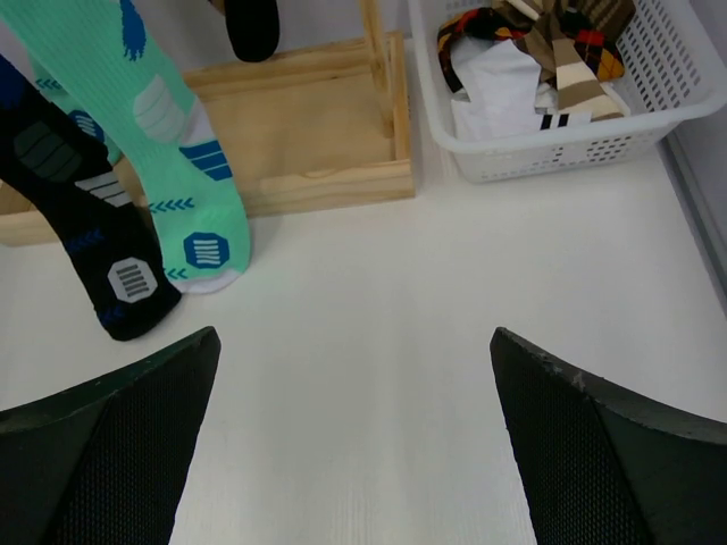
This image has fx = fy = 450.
(1) If the gripper ignored the item closer to the image's top edge, which of the mint sock at (169, 149) or the black sock at (102, 267) would it pick?
A: the mint sock B: the black sock
Solution: B
(2) With a left-right mirroring error, which side of the gripper would the black sock at (102, 267) show up on in the camera image, right or left?
A: right B: left
Solution: A
